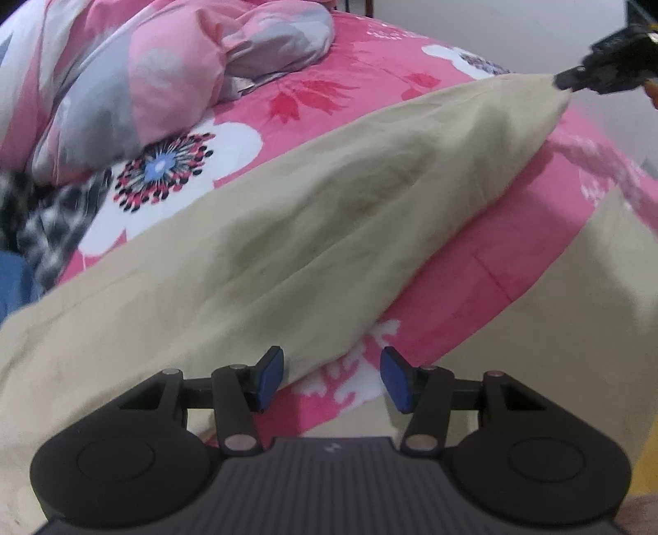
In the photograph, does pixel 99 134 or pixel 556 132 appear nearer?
pixel 99 134

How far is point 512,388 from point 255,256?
0.547 feet

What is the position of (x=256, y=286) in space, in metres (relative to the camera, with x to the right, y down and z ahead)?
(-0.048, 0.003, 0.188)

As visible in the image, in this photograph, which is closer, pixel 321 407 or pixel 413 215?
pixel 321 407

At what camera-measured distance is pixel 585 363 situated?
0.16 m

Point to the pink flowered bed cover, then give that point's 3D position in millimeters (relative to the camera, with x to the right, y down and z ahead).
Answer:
(370, 82), at (49, -268, 349)

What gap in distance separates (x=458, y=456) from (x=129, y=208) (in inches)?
13.02

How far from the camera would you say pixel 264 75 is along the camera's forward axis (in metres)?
0.35

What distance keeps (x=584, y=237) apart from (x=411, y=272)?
183mm

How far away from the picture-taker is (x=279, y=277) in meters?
0.19

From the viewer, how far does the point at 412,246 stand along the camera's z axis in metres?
0.20

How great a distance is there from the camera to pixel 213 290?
0.19 metres

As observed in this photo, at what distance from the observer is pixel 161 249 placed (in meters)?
0.21

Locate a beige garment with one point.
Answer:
(287,230)

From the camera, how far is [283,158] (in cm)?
25.5

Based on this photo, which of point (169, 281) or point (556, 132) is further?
point (556, 132)

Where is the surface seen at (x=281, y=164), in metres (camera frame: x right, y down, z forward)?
(-0.045, -0.100, 0.247)

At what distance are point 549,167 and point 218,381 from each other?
35.9cm

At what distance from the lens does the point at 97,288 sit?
0.659 ft
